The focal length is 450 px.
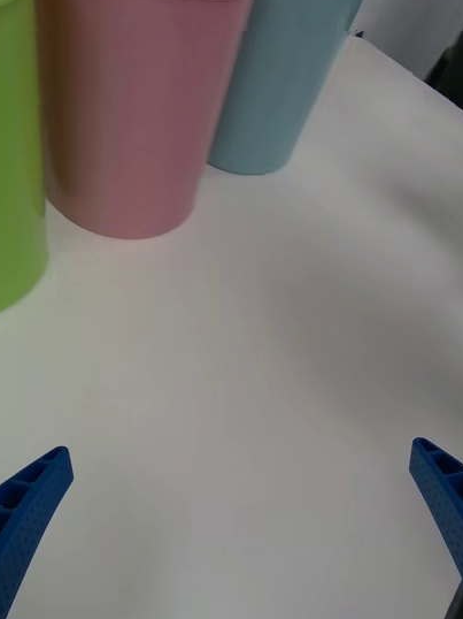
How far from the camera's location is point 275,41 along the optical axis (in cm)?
42.1

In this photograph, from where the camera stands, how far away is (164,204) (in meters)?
0.424

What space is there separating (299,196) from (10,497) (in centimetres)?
49.1

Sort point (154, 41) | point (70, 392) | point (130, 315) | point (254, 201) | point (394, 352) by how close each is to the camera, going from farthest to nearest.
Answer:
point (254, 201) > point (394, 352) > point (130, 315) > point (70, 392) > point (154, 41)

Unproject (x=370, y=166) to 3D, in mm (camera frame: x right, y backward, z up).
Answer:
(196, -636, 201)

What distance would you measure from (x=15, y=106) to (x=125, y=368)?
19.4 cm

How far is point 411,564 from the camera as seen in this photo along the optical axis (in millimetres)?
322

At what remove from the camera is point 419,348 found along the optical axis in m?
0.452

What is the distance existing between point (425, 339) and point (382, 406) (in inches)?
4.22

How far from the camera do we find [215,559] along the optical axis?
0.955 ft

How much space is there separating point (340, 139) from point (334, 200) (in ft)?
0.472

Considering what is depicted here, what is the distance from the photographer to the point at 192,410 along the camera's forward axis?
13.84 inches

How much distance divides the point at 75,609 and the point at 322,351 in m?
0.274

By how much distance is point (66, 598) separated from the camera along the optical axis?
260mm

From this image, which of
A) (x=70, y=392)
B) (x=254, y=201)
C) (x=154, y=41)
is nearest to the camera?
(x=154, y=41)

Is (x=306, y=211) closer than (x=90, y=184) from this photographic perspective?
No

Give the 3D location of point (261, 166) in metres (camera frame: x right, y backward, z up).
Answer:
(0.036, -0.541, 0.169)

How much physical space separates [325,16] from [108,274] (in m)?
0.304

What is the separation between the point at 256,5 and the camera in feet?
1.317

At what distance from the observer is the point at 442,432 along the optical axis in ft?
1.305

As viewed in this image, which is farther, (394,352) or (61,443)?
(394,352)

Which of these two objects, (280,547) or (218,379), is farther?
(218,379)

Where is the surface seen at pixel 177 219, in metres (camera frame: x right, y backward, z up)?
(-0.054, -0.457, 0.090)
